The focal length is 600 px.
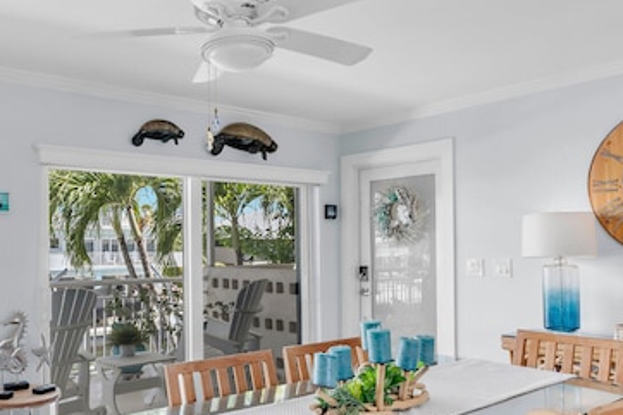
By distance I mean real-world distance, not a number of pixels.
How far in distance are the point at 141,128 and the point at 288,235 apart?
158 centimetres

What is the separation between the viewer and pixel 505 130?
4.16 metres

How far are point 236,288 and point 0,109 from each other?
6.84 feet

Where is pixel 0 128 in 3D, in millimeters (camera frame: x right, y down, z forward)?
(-1745, -448, 3239)

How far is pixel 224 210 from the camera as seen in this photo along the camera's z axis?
175 inches

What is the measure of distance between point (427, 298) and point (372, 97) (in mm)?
1547

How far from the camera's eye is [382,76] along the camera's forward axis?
374cm

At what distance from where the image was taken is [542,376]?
8.68 feet

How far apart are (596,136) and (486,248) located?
94 cm

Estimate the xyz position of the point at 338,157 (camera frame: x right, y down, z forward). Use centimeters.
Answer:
(21, -41, 516)

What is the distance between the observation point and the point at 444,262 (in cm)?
441

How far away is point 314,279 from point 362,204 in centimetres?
74

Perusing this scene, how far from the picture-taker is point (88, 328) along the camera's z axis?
371cm

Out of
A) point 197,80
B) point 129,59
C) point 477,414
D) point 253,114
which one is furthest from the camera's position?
point 253,114

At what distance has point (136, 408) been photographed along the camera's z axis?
3950 millimetres

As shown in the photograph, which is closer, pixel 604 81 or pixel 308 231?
pixel 604 81

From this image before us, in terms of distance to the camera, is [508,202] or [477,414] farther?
[508,202]

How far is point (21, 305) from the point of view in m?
3.26

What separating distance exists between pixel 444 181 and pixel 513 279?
831 mm

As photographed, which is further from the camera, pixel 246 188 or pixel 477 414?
pixel 246 188

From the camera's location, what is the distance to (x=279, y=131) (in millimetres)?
4713

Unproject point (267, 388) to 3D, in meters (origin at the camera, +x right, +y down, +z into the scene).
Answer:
(-0.18, 0.73, 2.39)

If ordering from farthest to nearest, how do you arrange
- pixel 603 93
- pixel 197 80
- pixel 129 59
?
pixel 603 93 > pixel 129 59 > pixel 197 80
